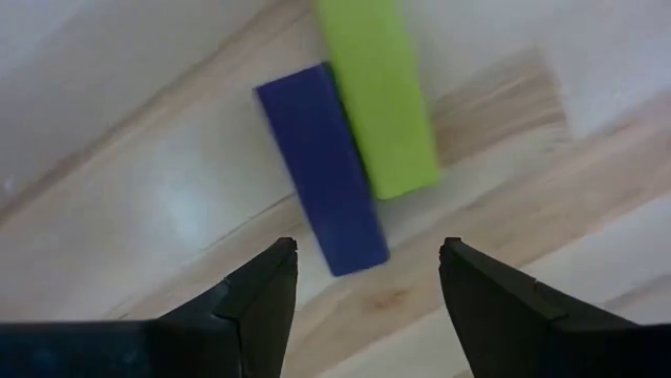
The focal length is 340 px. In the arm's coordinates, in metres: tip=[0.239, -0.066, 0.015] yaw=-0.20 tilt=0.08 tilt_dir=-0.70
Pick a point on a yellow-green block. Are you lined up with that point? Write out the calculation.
Yellow-green block: at (379, 95)
Spot straight below the gripper: (363, 228)
Gap right in the image ≈ 0.004 m
Gap up in the image ≈ 0.047 m
Image right, in the arm's axes = (cos(yaw), sin(yaw)) = (cos(-0.20), sin(-0.20)) = (0.980, -0.199)
Image up, in the arm's axes = (-sin(yaw), cos(yaw)) = (0.199, 0.980)
Move = gap right × image right + gap up × image up = 0.004 × (0.980, -0.199) + 0.047 × (0.199, 0.980) = (0.013, 0.045) m
New position = tip + move = (0.239, -0.066) + (0.013, 0.045) = (0.252, -0.021) m
Distance to move = √(0.013² + 0.045²) = 0.047 m
Lined up (within 0.02 m)? 0.047 ≥ 0.02, so no
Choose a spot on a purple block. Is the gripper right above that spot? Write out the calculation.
Purple block: at (319, 163)
Spot straight below the gripper: (363, 228)
Gap right in the image ≈ -0.015 m
Gap up in the image ≈ 0.025 m
Image right, in the arm's axes = (cos(yaw), sin(yaw)) = (cos(-0.20), sin(-0.20)) = (0.980, -0.199)
Image up, in the arm's axes = (-sin(yaw), cos(yaw)) = (0.199, 0.980)
Move = gap right × image right + gap up × image up = -0.015 × (0.980, -0.199) + 0.025 × (0.199, 0.980) = (-0.010, 0.027) m
New position = tip + move = (0.239, -0.066) + (-0.010, 0.027) = (0.229, -0.039) m
Distance to move = √((-0.010)² + 0.027²) = 0.029 m
Lined up (within 0.02 m)? 0.029 ≥ 0.02, so no
